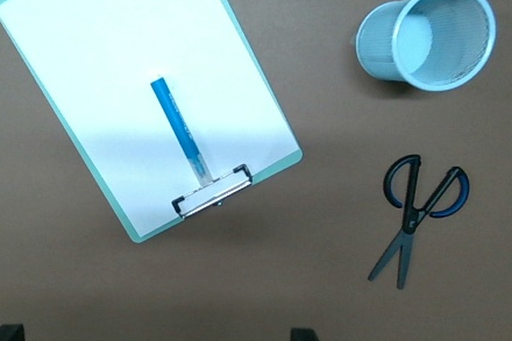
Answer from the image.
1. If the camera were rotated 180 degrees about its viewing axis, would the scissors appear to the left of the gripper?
yes
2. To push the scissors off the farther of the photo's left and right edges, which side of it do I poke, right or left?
right
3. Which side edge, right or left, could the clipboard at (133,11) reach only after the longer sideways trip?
right
